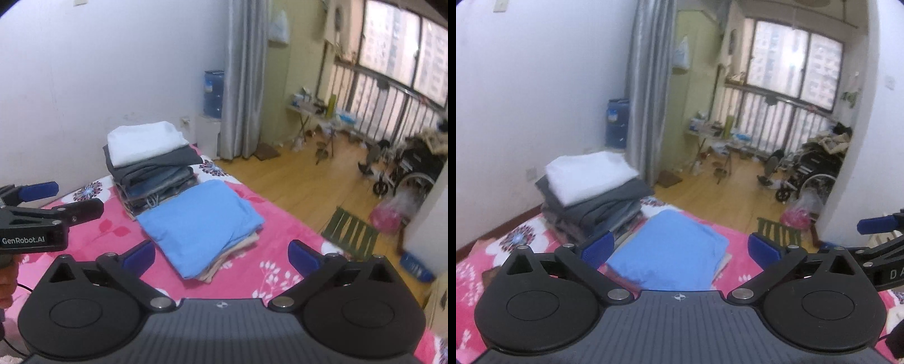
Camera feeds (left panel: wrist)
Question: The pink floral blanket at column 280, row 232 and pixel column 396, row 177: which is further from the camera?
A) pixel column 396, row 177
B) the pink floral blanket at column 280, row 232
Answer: A

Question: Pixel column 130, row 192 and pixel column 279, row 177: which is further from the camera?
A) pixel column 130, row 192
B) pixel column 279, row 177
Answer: B

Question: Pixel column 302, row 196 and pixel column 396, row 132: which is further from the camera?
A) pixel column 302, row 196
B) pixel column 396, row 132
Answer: B

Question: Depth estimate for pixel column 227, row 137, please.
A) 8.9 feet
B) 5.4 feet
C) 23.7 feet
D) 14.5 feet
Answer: B

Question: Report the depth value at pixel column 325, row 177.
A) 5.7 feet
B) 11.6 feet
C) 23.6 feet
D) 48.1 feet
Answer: A

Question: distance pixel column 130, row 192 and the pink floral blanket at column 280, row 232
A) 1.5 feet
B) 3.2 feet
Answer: A

